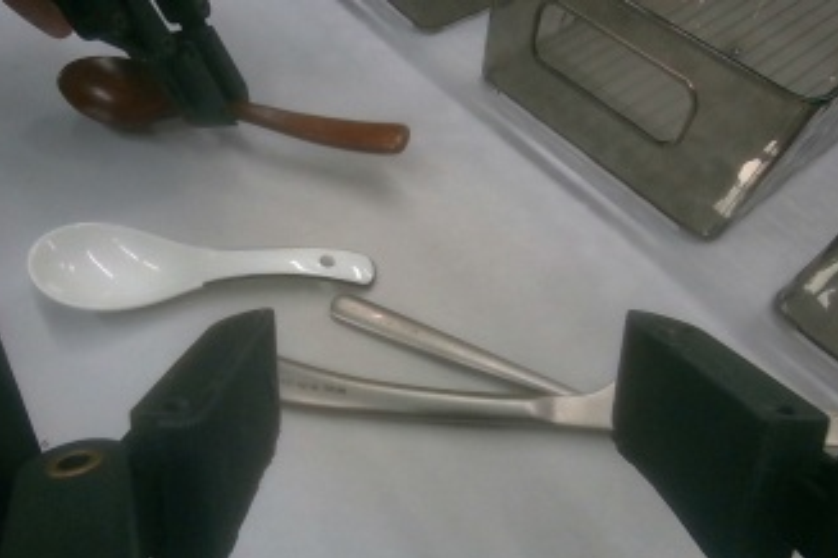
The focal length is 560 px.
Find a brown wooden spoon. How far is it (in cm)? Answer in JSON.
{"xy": [321, 126], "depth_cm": 25.5}
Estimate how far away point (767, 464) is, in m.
0.068
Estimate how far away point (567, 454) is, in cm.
19.8
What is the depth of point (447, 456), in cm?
19.8
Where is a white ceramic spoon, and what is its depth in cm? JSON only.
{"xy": [129, 267], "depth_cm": 22.5}
